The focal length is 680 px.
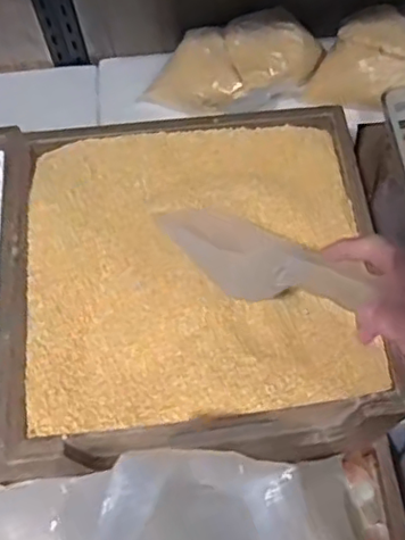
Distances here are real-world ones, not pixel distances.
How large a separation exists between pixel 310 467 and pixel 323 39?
0.501 metres

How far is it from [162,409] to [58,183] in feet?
0.844

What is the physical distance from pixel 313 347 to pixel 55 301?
9.44 inches

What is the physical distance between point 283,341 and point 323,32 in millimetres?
409

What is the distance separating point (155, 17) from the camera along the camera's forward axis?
0.807 m

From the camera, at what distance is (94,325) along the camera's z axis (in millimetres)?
634

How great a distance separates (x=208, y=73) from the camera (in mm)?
758

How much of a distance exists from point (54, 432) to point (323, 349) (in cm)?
24.3

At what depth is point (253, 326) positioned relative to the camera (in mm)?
623

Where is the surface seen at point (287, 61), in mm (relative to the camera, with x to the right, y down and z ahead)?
(96, -232, 759)

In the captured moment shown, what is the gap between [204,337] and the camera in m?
0.616

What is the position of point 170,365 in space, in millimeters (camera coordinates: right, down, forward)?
(-28, 86, 611)

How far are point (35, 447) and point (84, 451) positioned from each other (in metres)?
0.052

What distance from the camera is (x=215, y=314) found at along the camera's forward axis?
24.55 inches

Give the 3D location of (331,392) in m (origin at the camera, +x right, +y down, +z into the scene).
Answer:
(0.113, 0.107, 0.583)

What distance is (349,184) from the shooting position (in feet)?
2.261

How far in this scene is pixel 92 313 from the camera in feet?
2.096

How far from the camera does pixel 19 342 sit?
24.53 inches
